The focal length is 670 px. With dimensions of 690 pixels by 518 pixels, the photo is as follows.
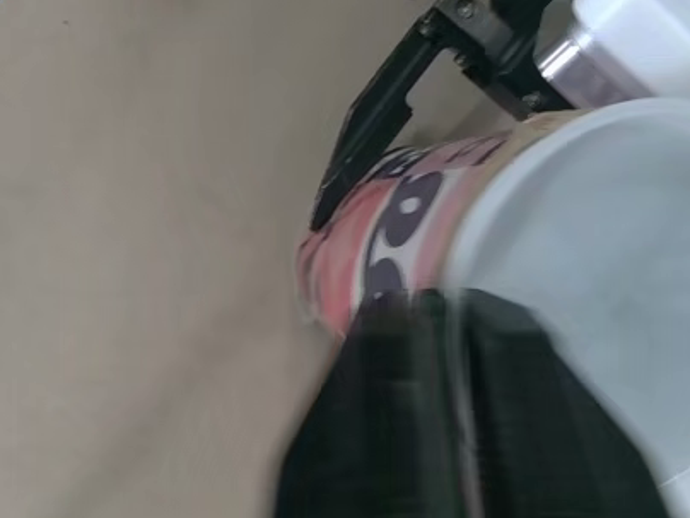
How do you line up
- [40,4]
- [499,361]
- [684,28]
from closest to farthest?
1. [499,361]
2. [684,28]
3. [40,4]

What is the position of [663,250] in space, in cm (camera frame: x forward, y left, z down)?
(11.5, -5.6, -0.2)

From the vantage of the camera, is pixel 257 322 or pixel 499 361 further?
pixel 257 322

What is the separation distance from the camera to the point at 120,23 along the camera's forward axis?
0.223 meters

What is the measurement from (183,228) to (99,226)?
0.088ft

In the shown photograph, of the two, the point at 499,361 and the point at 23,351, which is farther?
the point at 23,351

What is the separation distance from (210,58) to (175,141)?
3.1 centimetres

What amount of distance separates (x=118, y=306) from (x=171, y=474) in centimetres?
6.0

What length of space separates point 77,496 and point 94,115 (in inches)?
4.96

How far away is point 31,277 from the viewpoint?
0.221 meters

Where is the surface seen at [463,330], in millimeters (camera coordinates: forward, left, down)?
(83, -15, 9)

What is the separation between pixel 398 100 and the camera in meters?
0.187

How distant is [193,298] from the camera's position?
9.11 inches

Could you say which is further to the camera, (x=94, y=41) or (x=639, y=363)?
(x=94, y=41)

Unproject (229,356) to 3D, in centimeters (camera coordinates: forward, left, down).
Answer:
(23.4, 4.0, 3.4)

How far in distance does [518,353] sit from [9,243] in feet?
0.635

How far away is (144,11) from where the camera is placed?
0.224m

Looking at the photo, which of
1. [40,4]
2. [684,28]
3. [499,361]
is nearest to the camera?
[499,361]

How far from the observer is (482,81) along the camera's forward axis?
18.2cm

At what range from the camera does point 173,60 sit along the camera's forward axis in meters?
0.227

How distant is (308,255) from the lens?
0.212 metres

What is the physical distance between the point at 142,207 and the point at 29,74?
55 millimetres

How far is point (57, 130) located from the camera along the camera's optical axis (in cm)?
22.1
